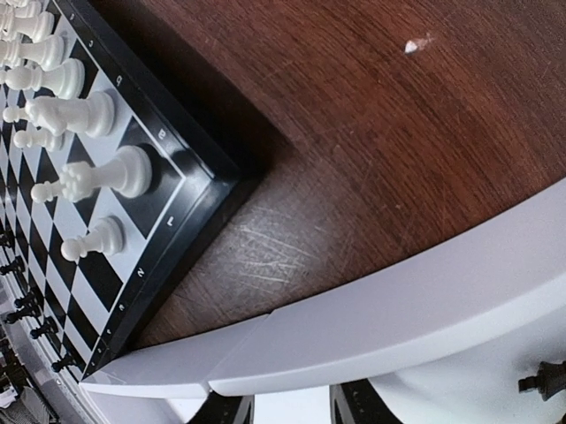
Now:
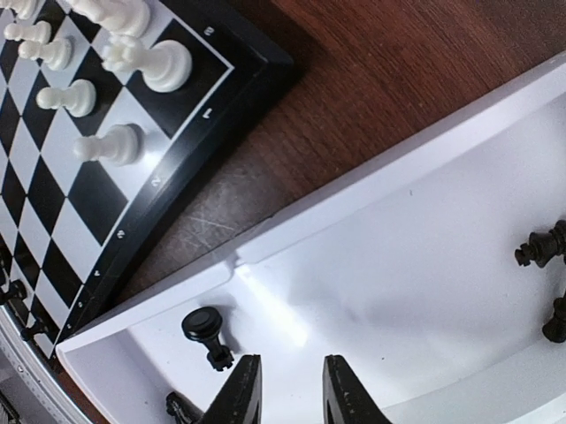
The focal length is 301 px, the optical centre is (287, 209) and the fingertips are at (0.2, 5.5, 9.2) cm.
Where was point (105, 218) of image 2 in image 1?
[109, 291]
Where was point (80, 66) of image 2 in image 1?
[70, 151]
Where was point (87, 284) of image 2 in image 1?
[102, 337]
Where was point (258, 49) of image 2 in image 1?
[205, 159]
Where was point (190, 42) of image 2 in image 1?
[148, 145]
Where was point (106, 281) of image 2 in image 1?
[116, 339]
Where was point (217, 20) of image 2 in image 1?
[168, 122]
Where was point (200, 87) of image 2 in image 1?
[163, 192]
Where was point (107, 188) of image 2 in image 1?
[106, 268]
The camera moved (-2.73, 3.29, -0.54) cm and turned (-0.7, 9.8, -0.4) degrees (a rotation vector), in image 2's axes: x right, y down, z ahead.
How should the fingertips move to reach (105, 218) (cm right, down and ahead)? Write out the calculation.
Match in image 1: (109, 291)
Lens distortion: too large to triangulate
Estimated depth: about 11.1 cm
Right of the camera: about -7.7 cm
Down from the camera: about 0.4 cm
Offset = (right, down, depth) - fingertips = (-7.7, 0.4, 11.1) - (0.2, 5.5, 9.2) = (-7.9, -5.1, 1.9) cm
Between the fingers? no
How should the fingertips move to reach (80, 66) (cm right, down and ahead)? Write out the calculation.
Match in image 1: (70, 151)
Lens distortion: noticeable, but triangulation still works here
With the camera's turn undone = (70, 151) rotated by (0.7, -9.8, 0.4) degrees = (-21, 136)
Parallax in x = -21 - 80 = -101 px
Pixels from centre = -21 - 287 = -308 px
Depth = (focal length * move right - pixels from centre * move ahead) / parallax = (301 * (-2.73) - (-308) * (-0.54)) / (-101) = (-821.73 - 166.32) / (-101) = -988.05 / (-101) = 9.8 cm
Right of the camera: about -9.0 cm
Down from the camera: about -6.2 cm
Offset = (right, down, depth) - fingertips = (-9.0, -6.2, 9.8) - (0.2, 5.5, 9.2) = (-9.2, -11.7, 0.6) cm
Between the fingers? no
